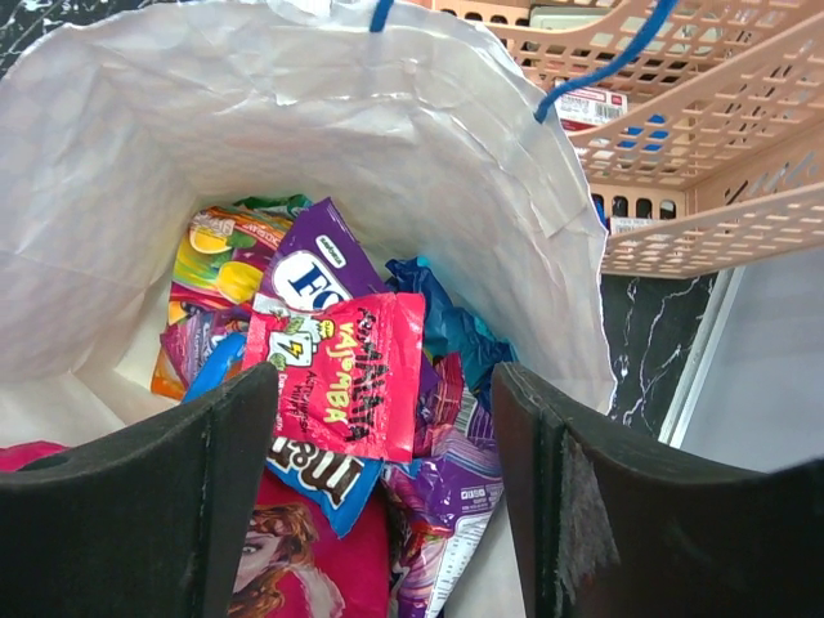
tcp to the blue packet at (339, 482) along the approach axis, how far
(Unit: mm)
19 millimetres in the pointing direction.
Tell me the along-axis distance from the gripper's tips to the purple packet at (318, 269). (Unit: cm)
13.0 centimetres.
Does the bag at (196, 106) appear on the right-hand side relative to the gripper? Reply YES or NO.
NO
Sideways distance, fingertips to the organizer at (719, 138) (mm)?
Approximately 231 millimetres to the right.
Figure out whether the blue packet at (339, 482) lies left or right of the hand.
That's left.
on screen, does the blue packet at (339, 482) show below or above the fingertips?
In the picture, the blue packet at (339, 482) is below the fingertips.
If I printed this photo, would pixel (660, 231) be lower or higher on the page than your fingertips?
In the photo, pixel (660, 231) appears higher than the fingertips.
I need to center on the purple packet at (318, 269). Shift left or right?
It's left for the purple packet at (318, 269).
